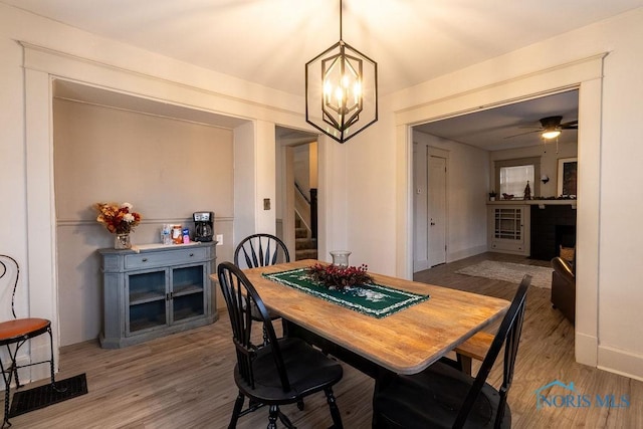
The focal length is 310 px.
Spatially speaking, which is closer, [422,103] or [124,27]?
[124,27]

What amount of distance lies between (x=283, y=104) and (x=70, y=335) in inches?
122

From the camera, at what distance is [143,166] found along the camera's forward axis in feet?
10.0

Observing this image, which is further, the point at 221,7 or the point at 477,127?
the point at 477,127

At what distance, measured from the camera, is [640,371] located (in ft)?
6.98

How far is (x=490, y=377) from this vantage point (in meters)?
2.18

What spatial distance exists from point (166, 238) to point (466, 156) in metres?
6.19

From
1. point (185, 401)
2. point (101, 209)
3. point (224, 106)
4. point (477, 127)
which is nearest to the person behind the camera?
point (185, 401)

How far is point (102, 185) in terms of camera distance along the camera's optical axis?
2830 mm

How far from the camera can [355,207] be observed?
407 cm

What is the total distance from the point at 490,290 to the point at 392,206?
6.60ft

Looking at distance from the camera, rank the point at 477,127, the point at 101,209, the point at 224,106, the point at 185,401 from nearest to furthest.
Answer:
the point at 185,401 → the point at 101,209 → the point at 224,106 → the point at 477,127

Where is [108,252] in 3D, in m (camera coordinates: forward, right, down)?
(2.60, -1.82, 0.33)

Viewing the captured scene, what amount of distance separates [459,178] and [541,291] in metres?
2.99

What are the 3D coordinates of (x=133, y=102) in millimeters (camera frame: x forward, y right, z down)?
(2762, -1705, -1010)

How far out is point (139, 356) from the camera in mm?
2531

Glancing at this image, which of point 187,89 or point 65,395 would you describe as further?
point 187,89

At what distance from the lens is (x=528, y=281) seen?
1091mm

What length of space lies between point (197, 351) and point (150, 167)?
1.85m

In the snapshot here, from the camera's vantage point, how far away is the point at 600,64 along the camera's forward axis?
7.33ft

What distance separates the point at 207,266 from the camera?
10.3 feet

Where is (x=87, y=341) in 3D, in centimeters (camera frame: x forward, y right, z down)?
(278, -213, 115)

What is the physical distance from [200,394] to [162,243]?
164 cm
